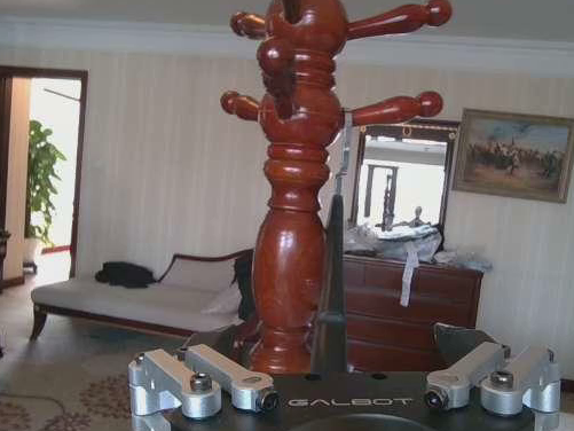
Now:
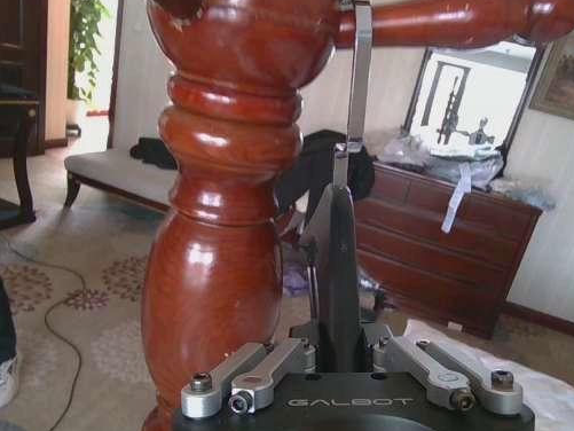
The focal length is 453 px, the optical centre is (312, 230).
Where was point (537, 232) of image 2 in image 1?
[484, 292]
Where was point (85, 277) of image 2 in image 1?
[63, 403]
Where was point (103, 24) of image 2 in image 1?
[59, 166]
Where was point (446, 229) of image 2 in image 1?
[404, 303]
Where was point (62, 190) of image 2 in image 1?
[26, 325]
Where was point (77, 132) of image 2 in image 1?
[32, 269]
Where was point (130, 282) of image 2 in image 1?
[109, 401]
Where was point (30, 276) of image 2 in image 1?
[5, 410]
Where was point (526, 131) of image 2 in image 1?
[454, 208]
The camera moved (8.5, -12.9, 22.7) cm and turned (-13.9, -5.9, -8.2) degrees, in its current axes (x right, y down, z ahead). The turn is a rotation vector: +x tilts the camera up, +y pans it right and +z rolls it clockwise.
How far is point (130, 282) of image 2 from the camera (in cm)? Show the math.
In image 1: (109, 401)
Lens distortion: small
Without the rotation = (109, 401) rotated by (13.9, 5.9, 8.2) degrees = (159, 256)
Shift in x = 159 − 130 = 29 px
Pixels from centre = 159 − 312 = -153 px
Depth = (focal length × move right − pixels from centre × move ahead) / shift = (453 × 8.5 − (-153) × 22.7) / 29 = (3850.5 − (-3473.1)) / 29 = 7323.6 / 29 = 252.5 cm
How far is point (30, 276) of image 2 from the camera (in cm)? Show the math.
In image 1: (5, 410)
Lens distortion: small
Without the rotation = (5, 410) rotated by (13.9, 5.9, 8.2) degrees = (70, 249)
Shift in x = 70 − 30 = 40 px
Pixels from centre = 70 − 312 = -242 px
Depth = (focal length × move right − pixels from centre × move ahead) / shift = (453 × 8.5 − (-242) × 22.7) / 40 = (3850.5 − (-5493.4)) / 40 = 9343.9 / 40 = 233.6 cm
